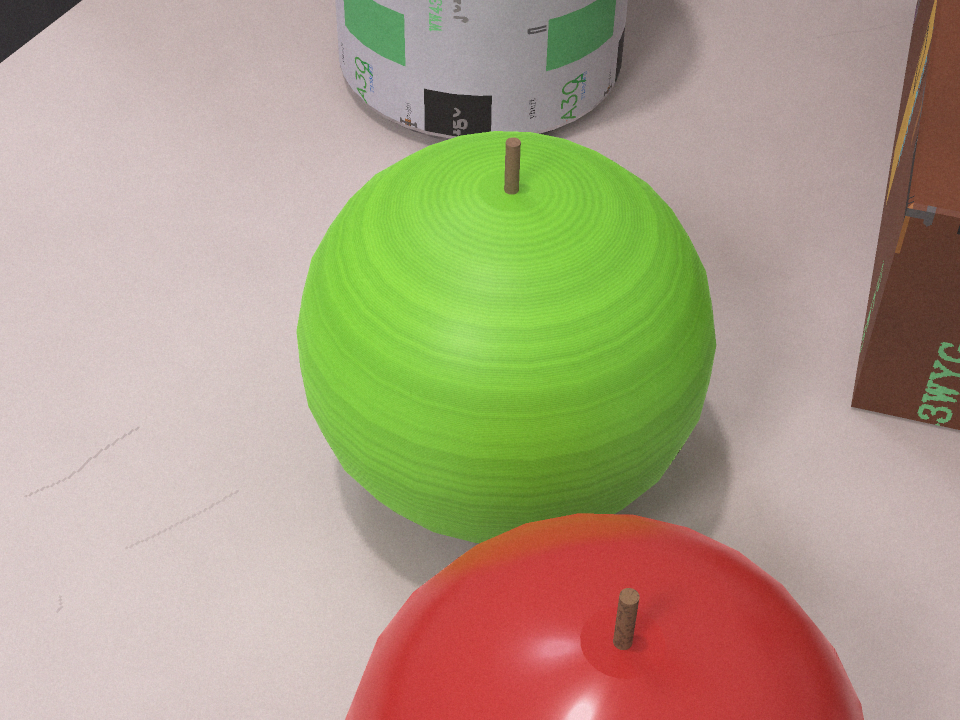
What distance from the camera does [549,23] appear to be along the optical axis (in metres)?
0.353

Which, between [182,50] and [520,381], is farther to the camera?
[182,50]

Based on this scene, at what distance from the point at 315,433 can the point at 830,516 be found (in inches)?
4.13

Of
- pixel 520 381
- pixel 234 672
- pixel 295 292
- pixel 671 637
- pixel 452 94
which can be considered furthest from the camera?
pixel 452 94

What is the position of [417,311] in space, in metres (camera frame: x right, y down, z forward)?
(-0.010, -0.008, 0.249)

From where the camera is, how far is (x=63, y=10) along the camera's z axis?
1.371ft

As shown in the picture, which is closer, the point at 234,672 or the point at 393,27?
the point at 234,672

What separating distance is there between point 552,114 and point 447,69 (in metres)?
0.030

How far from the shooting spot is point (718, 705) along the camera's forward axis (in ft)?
0.630

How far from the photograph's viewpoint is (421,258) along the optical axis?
0.825 feet

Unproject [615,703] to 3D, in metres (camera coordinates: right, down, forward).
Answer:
(0.017, 0.043, 0.191)

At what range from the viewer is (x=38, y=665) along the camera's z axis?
274 mm

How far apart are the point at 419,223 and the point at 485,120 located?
12.0 centimetres

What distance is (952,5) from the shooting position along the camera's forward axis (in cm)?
32.4

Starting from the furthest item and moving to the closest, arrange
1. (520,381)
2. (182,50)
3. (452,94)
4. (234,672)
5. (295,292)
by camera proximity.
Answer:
(182,50) > (452,94) > (295,292) > (234,672) > (520,381)

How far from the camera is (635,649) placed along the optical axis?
0.641 feet

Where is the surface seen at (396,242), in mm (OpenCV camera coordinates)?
(-14, -20, 255)

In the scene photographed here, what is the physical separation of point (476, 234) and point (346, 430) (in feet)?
0.136

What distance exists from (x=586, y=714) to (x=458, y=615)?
24mm

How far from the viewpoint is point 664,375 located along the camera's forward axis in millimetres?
256

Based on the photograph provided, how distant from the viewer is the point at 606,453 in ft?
0.836

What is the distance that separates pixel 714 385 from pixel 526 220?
0.087m

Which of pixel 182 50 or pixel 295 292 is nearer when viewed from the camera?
pixel 295 292
